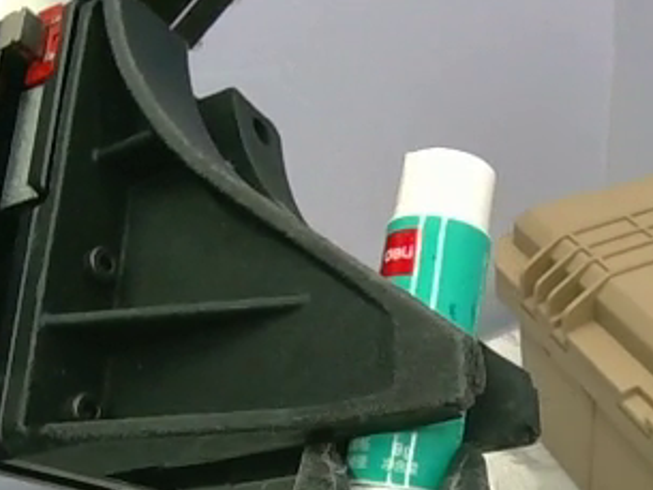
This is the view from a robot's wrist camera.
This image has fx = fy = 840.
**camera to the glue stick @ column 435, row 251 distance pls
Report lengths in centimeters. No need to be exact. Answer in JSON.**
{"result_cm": 14}

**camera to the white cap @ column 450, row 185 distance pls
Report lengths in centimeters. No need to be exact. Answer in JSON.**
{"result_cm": 15}

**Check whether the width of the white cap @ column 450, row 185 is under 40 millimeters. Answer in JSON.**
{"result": true}

